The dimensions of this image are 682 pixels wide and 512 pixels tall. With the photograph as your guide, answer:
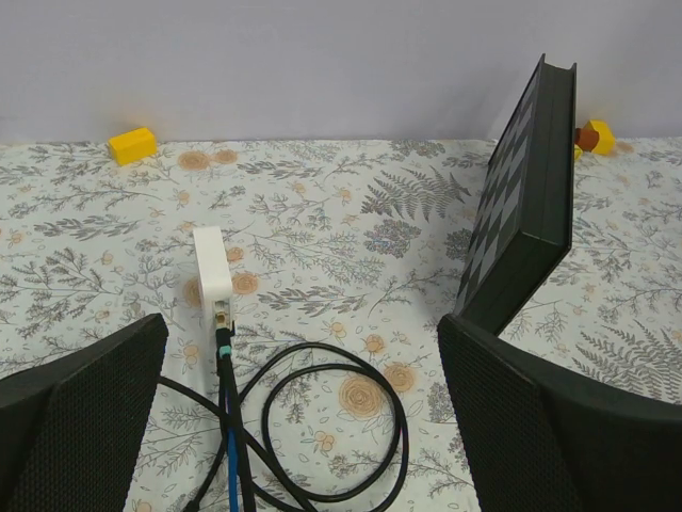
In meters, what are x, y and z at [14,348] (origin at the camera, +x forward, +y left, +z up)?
(0.376, 0.284, -0.080)

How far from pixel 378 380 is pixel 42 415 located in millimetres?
356

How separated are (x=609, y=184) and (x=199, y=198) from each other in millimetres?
563

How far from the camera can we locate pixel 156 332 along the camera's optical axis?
13.4 centimetres

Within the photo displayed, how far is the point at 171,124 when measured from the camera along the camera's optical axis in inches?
22.26

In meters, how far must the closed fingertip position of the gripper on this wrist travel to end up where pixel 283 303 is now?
0.309

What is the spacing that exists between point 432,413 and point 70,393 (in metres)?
0.362

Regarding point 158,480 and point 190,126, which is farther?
point 190,126

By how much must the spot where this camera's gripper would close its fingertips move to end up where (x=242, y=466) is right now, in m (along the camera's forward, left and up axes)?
(0.173, 0.059, -0.131)

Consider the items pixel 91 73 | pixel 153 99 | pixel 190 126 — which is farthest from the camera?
pixel 190 126

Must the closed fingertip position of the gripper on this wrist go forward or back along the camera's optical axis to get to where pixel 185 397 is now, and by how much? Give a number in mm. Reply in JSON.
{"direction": "forward", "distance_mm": 226}

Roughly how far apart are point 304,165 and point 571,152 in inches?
12.08

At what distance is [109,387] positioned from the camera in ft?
0.333

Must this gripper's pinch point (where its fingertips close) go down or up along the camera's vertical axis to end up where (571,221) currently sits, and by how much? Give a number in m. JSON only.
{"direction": "up", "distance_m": 0.046}

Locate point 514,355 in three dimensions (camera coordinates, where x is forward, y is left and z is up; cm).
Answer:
(10.6, -3.9, -2.3)

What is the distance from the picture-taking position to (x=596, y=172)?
68.4 centimetres

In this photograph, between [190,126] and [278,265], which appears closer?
[278,265]

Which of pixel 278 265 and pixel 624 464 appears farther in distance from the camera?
pixel 278 265

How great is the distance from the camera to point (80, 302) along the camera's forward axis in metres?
0.414

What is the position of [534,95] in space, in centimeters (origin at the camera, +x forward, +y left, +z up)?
(48.2, -19.7, 16.4)

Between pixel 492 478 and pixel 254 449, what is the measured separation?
27.9cm

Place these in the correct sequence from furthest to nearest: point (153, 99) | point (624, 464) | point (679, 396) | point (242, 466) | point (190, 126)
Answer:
point (190, 126) → point (153, 99) → point (679, 396) → point (242, 466) → point (624, 464)

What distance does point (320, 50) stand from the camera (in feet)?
1.751

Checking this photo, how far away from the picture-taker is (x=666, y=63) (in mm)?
663

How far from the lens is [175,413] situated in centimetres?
36.5

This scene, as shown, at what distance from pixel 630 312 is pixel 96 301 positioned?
1.829 ft

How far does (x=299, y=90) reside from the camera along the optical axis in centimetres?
56.8
